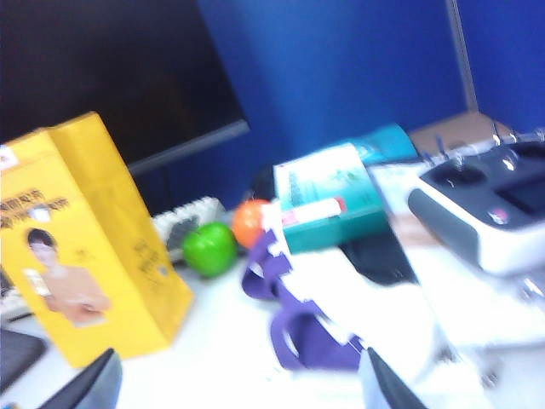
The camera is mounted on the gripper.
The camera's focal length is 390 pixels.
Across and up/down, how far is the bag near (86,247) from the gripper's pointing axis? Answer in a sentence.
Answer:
In the gripper's frame, pointing the fingers straight at the bag near (86,247) calls for a shift of 20cm to the left and 18cm down.
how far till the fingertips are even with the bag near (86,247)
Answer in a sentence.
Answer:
Projected onto the approach axis, the distance from the fingertips to the bag near (86,247) comes to 26cm.
